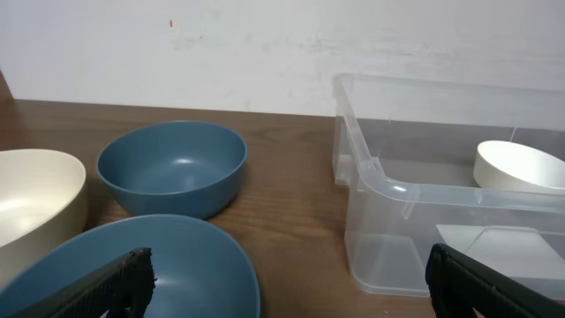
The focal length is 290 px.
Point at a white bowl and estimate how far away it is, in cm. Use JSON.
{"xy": [41, 173], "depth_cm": 33.3}
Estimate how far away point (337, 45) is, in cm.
53.2
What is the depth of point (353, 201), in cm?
25.7
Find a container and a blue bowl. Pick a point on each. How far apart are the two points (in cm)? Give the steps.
Container: at (415, 124), depth ≈ 43.9 cm
Blue bowl: at (169, 166), depth ≈ 40.1 cm
Offset across the image ≈ 36.7 cm
Depth offset = 43.9 - 40.1 = 3.8 cm
Distance = √(offset across the image² + depth offset²) = √(36.7² + 3.8²) = 36.9 cm
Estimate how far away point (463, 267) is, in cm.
7.5
